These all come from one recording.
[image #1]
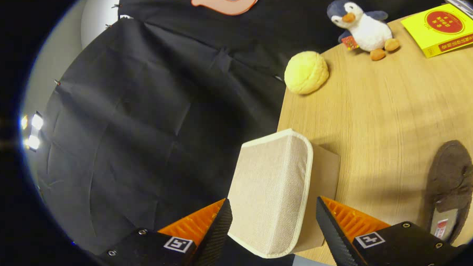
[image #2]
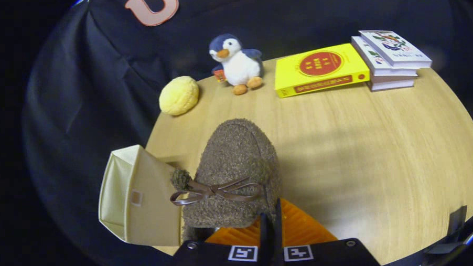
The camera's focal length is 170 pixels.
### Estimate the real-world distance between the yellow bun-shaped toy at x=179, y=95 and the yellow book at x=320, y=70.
48.3 cm

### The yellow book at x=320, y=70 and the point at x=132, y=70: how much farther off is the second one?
46.9 cm

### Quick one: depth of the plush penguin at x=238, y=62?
50.7 cm

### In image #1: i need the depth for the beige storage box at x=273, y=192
28.8 cm

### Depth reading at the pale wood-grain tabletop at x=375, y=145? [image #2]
27.6 cm

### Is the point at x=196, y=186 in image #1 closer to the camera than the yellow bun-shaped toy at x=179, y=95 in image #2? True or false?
false

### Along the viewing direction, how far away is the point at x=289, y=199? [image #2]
30.8 cm

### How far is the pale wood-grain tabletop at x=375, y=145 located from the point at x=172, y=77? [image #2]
110.9 cm

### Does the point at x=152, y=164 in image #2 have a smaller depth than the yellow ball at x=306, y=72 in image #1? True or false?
true

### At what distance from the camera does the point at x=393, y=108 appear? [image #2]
29.3 cm

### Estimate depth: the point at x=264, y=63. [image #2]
64.6 cm

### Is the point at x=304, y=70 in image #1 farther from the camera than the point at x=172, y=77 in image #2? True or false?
false

